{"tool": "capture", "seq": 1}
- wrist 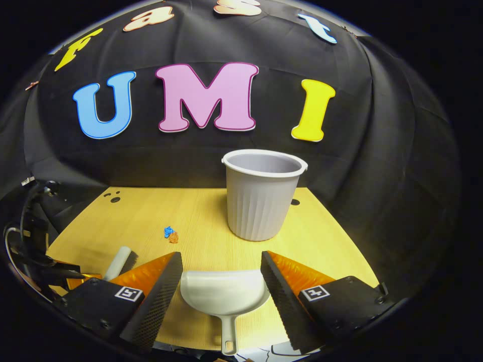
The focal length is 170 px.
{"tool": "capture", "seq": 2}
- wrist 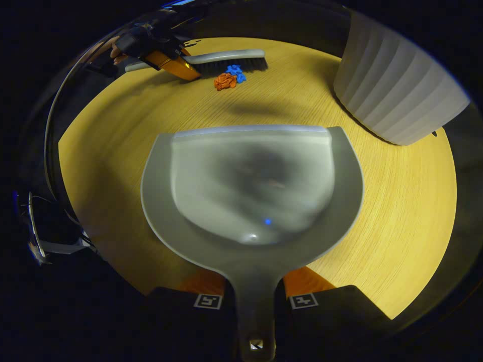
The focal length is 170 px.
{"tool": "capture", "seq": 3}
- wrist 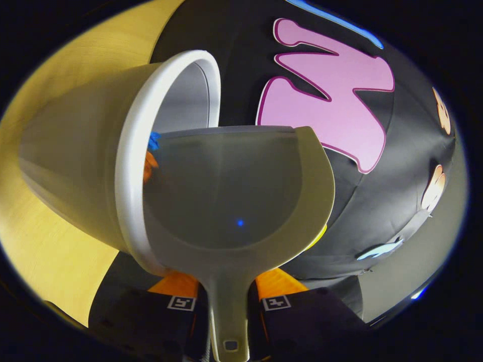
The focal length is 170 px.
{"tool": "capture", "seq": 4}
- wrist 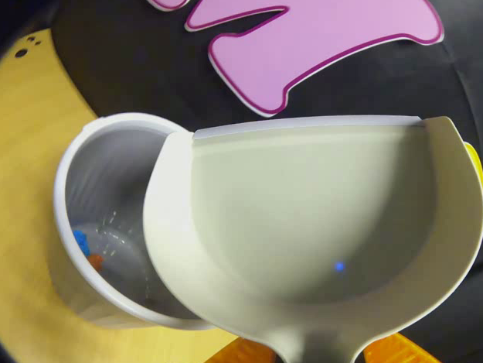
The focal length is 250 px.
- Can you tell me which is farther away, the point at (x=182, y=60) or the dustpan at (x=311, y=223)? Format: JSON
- {"value": "point at (x=182, y=60)"}
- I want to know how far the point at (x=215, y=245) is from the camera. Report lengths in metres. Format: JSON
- {"value_m": 0.150}
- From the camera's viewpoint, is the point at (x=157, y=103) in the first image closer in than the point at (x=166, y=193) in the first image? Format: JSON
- {"value": true}
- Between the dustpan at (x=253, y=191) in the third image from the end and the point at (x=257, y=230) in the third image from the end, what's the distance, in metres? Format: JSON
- {"value_m": 0.042}
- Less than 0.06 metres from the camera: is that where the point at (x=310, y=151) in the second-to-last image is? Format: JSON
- {"value": false}
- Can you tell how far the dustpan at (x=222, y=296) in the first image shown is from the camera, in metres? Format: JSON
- {"value_m": 0.263}
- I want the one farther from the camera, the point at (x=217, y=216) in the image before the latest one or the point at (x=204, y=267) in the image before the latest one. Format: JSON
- {"value": "point at (x=217, y=216) in the image before the latest one"}
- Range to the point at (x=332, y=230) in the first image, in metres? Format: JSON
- {"value_m": 0.491}
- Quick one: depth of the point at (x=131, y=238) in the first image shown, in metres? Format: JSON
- {"value_m": 0.388}
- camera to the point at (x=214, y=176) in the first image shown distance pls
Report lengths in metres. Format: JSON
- {"value_m": 0.684}
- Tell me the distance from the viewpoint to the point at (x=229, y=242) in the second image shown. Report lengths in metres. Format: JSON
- {"value_m": 0.135}
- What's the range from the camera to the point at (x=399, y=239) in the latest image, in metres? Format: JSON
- {"value_m": 0.116}
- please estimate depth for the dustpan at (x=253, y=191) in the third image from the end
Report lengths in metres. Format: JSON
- {"value_m": 0.148}
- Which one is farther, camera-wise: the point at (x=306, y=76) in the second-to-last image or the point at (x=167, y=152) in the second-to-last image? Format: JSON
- {"value": "point at (x=306, y=76) in the second-to-last image"}
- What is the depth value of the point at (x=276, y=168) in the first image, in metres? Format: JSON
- {"value_m": 0.520}
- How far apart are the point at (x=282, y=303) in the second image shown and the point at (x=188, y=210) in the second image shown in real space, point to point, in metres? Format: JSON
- {"value_m": 0.123}
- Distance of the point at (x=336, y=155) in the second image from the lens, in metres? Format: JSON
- {"value_m": 0.139}
